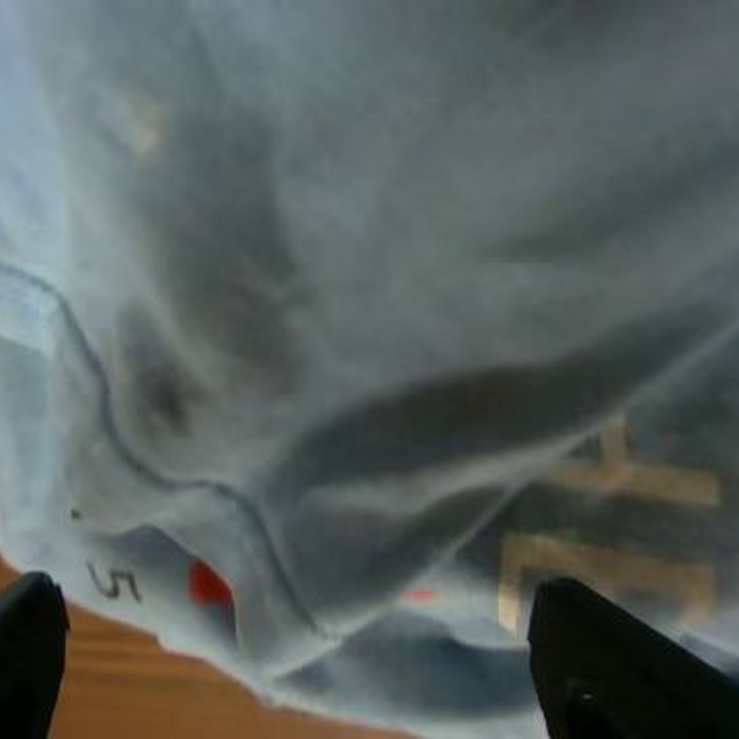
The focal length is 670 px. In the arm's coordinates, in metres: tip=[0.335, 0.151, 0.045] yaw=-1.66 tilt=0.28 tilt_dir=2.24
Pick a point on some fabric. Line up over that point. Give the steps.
Fabric: pixel (349, 310)
Where the gripper would land: (340, 426)
Gap right in the image ≈ 0.000 m
Gap up in the image ≈ 0.022 m
Image right, in the arm's axes = (cos(yaw), sin(yaw)) = (cos(-1.66), sin(-1.66)) = (-0.089, -0.996)
Image up, in the arm's axes = (-sin(yaw), cos(yaw)) = (0.996, -0.089)
Move = gap right · image right + gap up · image up = 0.000 · (-0.089, -0.996) + 0.022 · (0.996, -0.089) = (0.022, -0.002) m
New position = tip + move = (0.335, 0.151) + (0.022, -0.002) = (0.357, 0.149) m
Length of the move = √(0.022² + (-0.002)²) = 0.022 m
Lined up before the move (within 0.02 m)? 0.022 ≥ 0.02, so no
